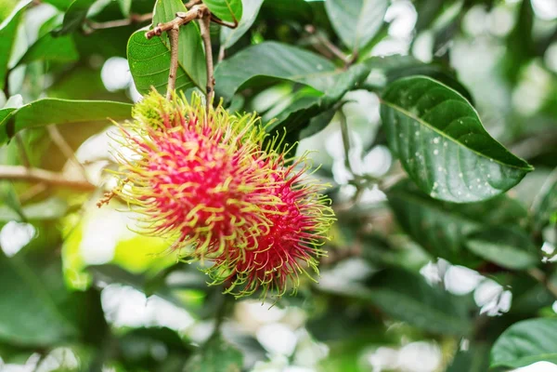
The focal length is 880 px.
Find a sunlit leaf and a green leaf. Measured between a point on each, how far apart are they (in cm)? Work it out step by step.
Sunlit leaf: pixel (273, 68), depth ≈ 38.9 cm
Green leaf: pixel (446, 143), depth ≈ 38.3 cm
Offset in the image plane ≈ 8.2 cm
Depth offset = 38.9 - 38.3 = 0.6 cm
Total distance = √(offset in the image plane² + depth offset²) = √(8.2² + 0.6²) = 8.2 cm
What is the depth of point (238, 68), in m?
0.379
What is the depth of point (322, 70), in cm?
40.7
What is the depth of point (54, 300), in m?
0.536
